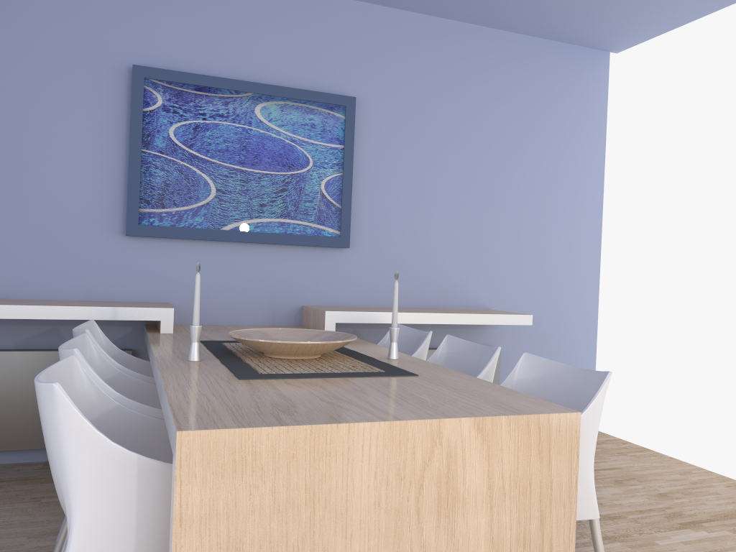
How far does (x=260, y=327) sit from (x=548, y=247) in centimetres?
208

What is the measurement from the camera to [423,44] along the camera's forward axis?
159 inches

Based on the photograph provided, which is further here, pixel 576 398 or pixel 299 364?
pixel 299 364

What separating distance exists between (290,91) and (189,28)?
2.10ft

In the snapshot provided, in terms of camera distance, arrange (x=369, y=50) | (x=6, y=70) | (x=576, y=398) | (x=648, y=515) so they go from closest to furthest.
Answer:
(x=576, y=398) < (x=648, y=515) < (x=6, y=70) < (x=369, y=50)

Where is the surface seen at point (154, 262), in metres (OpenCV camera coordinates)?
(-1.17, -0.07, 3.49)

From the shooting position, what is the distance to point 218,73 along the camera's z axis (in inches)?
141

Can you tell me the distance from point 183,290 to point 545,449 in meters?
2.46

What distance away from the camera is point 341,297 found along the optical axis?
3869 mm

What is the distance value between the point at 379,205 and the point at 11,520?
2.49 m

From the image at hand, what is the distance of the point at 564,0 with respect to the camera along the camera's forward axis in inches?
147

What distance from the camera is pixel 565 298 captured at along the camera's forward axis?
4457 mm

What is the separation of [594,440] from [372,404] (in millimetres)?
713

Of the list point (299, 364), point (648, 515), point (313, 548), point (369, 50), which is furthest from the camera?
point (369, 50)

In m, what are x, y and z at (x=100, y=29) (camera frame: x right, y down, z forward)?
(-1.41, -1.30, 3.36)

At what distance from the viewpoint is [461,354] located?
9.06ft

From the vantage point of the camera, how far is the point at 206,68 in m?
3.56

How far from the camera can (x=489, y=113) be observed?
13.8ft

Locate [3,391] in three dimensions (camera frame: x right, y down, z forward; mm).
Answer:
(-1813, 573, 3168)

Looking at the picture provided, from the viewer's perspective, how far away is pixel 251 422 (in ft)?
4.55

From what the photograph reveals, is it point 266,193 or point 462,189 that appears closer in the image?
point 266,193

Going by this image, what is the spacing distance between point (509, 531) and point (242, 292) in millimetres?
2404

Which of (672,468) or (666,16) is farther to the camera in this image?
(666,16)
